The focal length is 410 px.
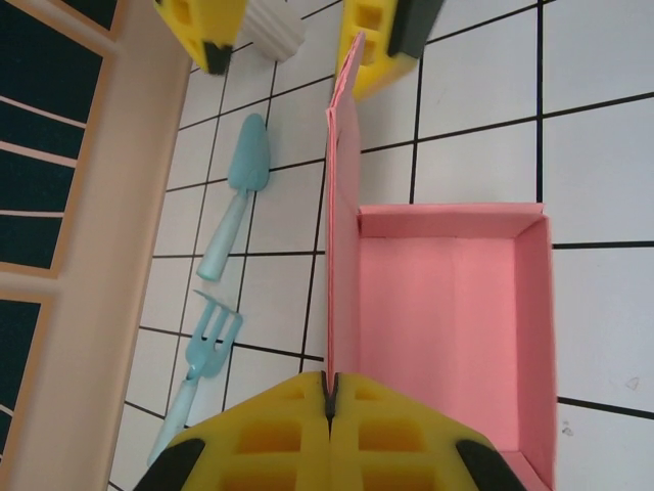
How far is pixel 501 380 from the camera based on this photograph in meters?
0.24

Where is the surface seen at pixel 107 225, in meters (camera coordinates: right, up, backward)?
(-0.307, 0.031, -0.568)

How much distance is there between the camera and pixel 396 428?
2.80 inches

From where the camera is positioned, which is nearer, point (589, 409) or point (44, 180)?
point (589, 409)

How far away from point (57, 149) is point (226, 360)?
14.06 inches

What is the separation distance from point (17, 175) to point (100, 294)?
17.9 centimetres

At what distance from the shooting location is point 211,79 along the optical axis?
23.43 inches

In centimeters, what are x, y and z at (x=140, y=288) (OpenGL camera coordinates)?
(-27.1, -6.0, -59.1)

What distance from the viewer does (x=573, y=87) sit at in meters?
0.29

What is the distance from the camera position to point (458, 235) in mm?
257

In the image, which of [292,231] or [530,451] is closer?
[530,451]

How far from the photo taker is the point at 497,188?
30.7 centimetres

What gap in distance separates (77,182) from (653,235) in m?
0.61

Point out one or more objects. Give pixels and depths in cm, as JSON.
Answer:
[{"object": "open tray", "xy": [450, 327], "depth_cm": 25.2}]

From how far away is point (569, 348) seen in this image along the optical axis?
255 millimetres

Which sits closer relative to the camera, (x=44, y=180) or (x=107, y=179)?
(x=44, y=180)

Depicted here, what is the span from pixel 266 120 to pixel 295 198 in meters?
0.13

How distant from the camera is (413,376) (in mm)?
246
